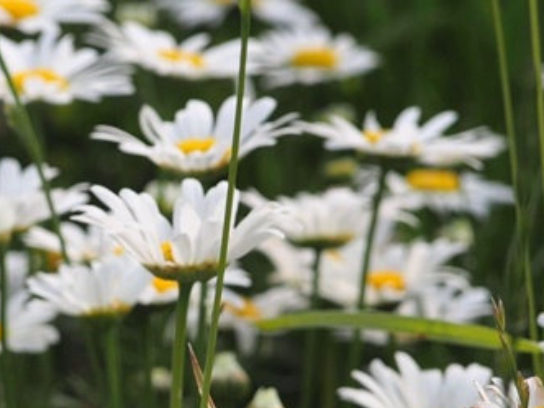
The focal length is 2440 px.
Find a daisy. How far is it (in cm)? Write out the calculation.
Pixel: (179, 233)
Edges: (76, 218), (279, 235)
Size in the image = sqrt((279 - 76)^2 + (235 - 218)^2) = 204 px
True size ≈ 4.6 cm
Distance = focal length * true size / size in the image = 2440 * 4.6 / 204 = 55.0 cm
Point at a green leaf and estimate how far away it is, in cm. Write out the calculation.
Pixel: (398, 328)
Edges: (261, 321), (536, 344)
Size in the image = sqrt((536 - 261)^2 + (344 - 321)^2) = 276 px
True size ≈ 6.9 cm
Distance = focal length * true size / size in the image = 2440 * 6.9 / 276 = 61.0 cm
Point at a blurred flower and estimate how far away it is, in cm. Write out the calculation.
Pixel: (200, 135)
Edges: (92, 138), (295, 123)
Size in the image = sqrt((295 - 92)^2 + (138 - 123)^2) = 204 px
True size ≈ 5.4 cm
Distance = focal length * true size / size in the image = 2440 * 5.4 / 204 = 64.6 cm
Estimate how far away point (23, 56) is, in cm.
78.8
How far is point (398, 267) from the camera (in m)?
0.79
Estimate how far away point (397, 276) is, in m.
0.78
